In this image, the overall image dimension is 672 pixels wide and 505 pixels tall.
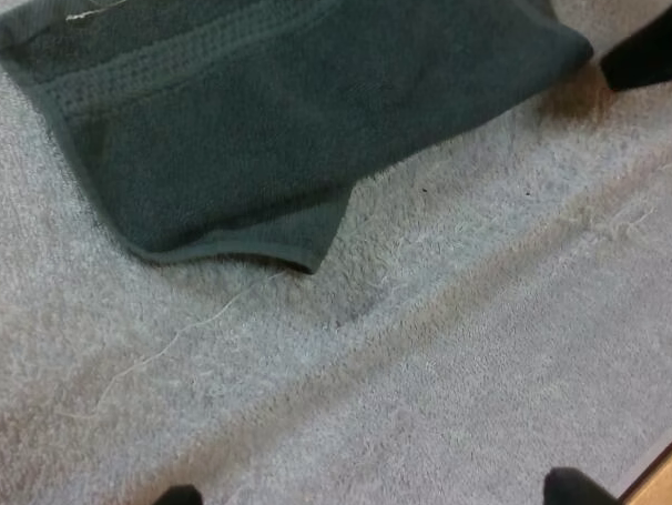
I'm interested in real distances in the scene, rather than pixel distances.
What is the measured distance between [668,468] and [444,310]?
0.149 meters

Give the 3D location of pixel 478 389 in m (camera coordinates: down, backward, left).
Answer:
(0.071, -0.352, -0.074)

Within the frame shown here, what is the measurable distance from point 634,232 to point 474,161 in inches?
4.38

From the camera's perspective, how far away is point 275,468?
0.315 meters

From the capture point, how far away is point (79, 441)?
30.0 centimetres

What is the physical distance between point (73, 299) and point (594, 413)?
27.4 centimetres

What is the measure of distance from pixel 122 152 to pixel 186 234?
5.2cm

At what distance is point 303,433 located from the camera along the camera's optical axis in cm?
32.3

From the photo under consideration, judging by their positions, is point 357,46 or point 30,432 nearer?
point 30,432

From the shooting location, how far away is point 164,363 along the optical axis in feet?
1.042

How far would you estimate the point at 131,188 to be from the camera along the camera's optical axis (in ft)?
1.101

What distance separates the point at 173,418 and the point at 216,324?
0.157 ft

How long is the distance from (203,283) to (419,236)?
0.385 feet

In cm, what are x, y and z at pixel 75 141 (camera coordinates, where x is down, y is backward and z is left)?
(-5.4, -33.6, 12.7)

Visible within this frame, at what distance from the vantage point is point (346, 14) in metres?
0.388

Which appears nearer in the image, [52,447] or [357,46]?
[52,447]

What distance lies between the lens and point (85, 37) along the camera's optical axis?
1.145 ft

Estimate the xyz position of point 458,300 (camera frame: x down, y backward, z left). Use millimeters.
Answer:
(26, -362, -66)

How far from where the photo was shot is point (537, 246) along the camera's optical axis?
38.5cm

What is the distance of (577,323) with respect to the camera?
1.243 ft
